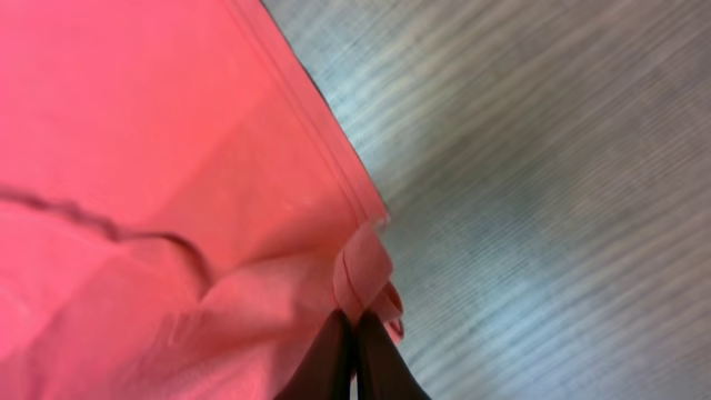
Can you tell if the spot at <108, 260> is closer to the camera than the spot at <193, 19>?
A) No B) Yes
A) No

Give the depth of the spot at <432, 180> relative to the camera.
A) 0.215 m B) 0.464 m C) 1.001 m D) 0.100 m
A) 0.215 m

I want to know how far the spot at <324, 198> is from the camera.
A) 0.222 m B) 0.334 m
A) 0.222 m

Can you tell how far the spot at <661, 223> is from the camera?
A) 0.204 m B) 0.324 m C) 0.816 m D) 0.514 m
A) 0.204 m

